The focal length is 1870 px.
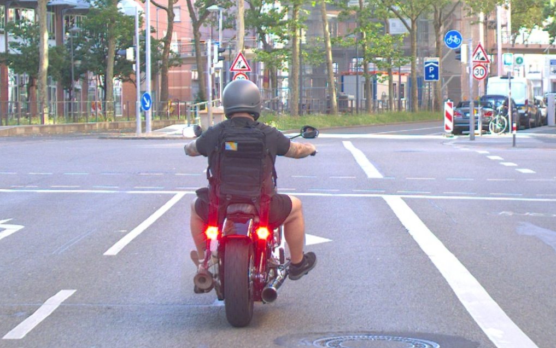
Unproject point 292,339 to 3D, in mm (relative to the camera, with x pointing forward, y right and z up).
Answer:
(11707, 94, -1024)

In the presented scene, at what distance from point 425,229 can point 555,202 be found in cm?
589

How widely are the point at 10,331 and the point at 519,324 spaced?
3358 millimetres

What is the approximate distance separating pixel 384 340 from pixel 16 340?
2301 mm

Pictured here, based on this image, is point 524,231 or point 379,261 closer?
point 379,261

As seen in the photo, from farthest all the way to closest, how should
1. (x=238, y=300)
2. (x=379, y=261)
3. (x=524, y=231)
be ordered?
(x=524, y=231) > (x=379, y=261) > (x=238, y=300)

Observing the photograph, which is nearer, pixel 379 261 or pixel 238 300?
pixel 238 300

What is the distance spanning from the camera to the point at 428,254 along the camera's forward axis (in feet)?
57.7

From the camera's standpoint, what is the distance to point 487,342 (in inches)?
458

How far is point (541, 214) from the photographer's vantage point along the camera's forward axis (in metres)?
23.5

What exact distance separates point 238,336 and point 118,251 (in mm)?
6062

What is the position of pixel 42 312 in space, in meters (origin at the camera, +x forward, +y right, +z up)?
(13.06, -1.63, -0.95)

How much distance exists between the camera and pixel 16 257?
17.1 m

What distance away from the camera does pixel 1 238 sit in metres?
19.2

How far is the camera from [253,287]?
456 inches

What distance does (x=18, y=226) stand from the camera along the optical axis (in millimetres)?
20794

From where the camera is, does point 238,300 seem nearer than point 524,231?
Yes

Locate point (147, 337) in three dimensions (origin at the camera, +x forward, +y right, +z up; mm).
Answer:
(11798, -818, -1018)

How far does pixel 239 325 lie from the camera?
11.8 meters

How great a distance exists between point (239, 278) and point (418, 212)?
12041mm

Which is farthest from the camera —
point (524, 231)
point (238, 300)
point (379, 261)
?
point (524, 231)

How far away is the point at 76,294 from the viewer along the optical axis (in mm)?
14242

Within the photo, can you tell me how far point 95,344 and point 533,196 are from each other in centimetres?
1659
